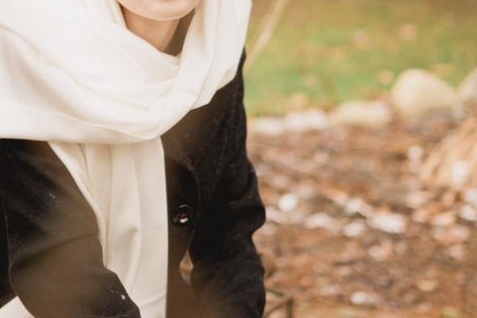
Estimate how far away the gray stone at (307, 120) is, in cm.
636.3
